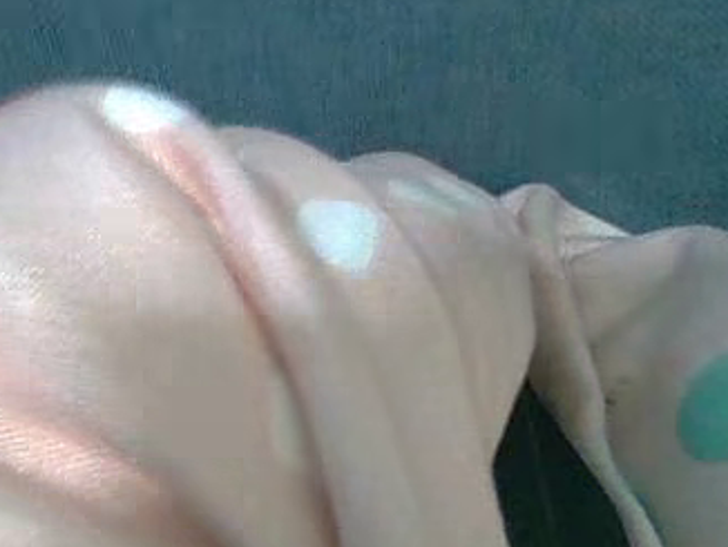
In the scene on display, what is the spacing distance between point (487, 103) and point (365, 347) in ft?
0.38

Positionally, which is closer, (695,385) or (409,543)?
(409,543)

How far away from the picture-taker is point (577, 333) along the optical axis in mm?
109

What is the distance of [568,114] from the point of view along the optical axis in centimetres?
17.4

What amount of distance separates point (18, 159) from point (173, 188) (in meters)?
0.01

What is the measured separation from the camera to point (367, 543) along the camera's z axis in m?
0.06

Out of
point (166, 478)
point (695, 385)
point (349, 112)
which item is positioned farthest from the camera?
point (349, 112)

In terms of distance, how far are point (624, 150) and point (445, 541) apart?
0.13 metres

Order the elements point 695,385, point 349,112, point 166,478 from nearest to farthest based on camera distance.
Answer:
point 166,478 < point 695,385 < point 349,112

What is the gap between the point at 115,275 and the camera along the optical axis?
0.06 m

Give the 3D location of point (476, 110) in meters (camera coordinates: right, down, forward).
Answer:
(0.022, -0.031, 0.173)

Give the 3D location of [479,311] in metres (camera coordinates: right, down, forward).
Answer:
(0.010, 0.003, 0.079)

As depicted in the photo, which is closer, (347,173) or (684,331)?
(347,173)

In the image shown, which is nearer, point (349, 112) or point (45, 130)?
point (45, 130)

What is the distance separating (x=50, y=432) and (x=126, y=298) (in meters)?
0.01

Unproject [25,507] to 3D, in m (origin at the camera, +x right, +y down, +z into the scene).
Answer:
(-0.023, 0.016, 0.063)

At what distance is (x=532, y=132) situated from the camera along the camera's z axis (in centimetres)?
17.5

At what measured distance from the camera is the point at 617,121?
176mm

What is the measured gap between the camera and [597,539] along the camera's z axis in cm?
6.7

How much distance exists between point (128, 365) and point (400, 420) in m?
0.02

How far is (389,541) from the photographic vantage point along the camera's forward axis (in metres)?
0.06

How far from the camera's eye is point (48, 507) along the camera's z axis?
0.06 metres
